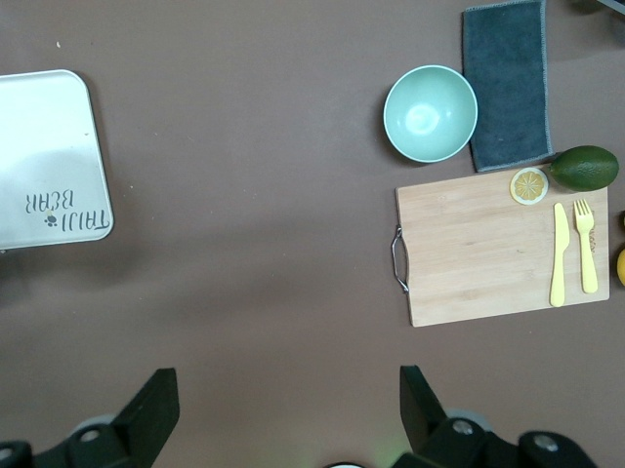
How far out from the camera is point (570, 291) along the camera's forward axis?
61.7 cm

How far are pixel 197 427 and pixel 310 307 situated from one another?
31.1 centimetres

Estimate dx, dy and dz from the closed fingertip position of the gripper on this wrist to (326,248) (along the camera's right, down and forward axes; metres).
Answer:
(0.031, -0.039, 0.457)

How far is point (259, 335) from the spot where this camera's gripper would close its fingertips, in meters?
0.506

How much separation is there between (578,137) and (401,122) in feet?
0.920

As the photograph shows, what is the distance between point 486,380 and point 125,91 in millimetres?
768

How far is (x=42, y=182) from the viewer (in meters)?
0.607

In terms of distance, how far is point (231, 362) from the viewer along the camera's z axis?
2.165ft

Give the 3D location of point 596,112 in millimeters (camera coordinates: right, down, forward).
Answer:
(434, -190, 576)

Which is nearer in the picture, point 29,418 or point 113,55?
point 113,55

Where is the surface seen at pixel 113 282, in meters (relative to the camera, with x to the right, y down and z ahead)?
(-0.340, 0.079, 0.637)

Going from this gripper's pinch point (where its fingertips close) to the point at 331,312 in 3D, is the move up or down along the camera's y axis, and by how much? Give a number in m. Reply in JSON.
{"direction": "down", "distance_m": 0.071}

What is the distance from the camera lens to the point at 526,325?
637 mm

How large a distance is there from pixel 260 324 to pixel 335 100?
1.266ft

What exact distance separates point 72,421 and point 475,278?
2.491ft

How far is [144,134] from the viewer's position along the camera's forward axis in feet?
1.945

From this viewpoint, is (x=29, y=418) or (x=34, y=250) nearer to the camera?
(x=34, y=250)

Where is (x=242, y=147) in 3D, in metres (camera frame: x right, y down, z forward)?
(-0.113, -0.138, 0.594)

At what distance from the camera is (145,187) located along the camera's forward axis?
0.608 m

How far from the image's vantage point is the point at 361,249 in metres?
0.621

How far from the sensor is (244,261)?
62.7 cm

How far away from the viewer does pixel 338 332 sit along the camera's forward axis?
0.647 metres

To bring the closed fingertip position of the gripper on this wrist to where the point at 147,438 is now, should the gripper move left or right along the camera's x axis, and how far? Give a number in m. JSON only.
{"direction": "left", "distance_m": 0.043}

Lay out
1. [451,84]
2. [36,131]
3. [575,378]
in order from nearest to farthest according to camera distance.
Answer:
[451,84] < [36,131] < [575,378]

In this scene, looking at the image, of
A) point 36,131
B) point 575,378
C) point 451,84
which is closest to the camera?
point 451,84

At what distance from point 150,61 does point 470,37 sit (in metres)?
0.483

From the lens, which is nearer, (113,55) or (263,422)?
(113,55)
